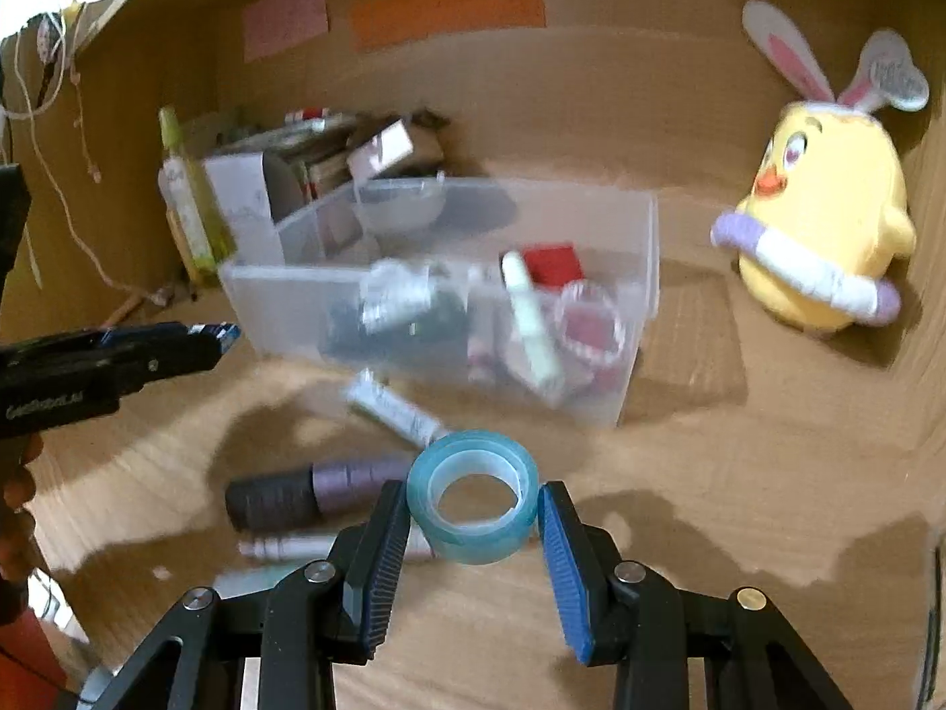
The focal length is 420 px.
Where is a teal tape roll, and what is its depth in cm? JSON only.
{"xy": [464, 453], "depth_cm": 12.8}
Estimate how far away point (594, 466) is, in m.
0.189
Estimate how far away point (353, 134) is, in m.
0.321
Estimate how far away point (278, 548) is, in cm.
15.9
